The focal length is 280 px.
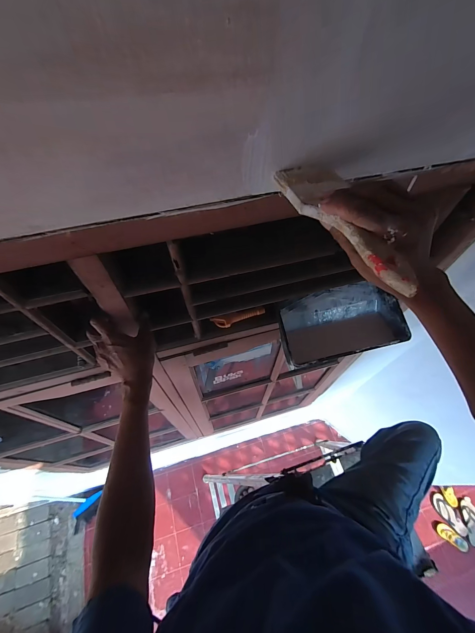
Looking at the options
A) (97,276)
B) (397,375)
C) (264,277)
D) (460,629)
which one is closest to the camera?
(460,629)

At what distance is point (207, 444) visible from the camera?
7.422 ft

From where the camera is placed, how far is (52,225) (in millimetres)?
294

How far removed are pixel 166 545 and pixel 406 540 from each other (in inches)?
84.67

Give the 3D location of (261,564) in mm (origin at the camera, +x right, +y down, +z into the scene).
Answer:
(25, 255, 283)

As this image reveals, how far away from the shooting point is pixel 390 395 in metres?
2.209

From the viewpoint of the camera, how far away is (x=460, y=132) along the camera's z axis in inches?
13.39

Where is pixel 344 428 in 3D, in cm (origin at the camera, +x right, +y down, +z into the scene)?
(94.2, 98.1, 242.8)

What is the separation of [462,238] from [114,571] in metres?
0.790

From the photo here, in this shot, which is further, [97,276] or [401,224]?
[97,276]

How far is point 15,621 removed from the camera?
1.769 meters

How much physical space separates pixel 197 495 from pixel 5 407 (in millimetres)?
1977

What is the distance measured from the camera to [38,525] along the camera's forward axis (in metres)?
2.021

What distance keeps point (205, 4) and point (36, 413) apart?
2.875 feet

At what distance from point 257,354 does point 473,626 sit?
61.1 centimetres

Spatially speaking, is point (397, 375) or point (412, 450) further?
point (397, 375)

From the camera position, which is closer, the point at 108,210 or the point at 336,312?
the point at 108,210

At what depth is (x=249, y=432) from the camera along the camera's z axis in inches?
92.00

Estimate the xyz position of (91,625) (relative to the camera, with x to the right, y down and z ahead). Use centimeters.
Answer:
(-13.3, 28.0, 25.0)

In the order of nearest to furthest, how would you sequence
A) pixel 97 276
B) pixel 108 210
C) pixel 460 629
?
pixel 460 629 < pixel 108 210 < pixel 97 276

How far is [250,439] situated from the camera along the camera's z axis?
234.8 cm

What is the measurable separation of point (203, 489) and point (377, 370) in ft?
5.540

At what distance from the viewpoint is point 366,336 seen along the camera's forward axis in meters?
0.984
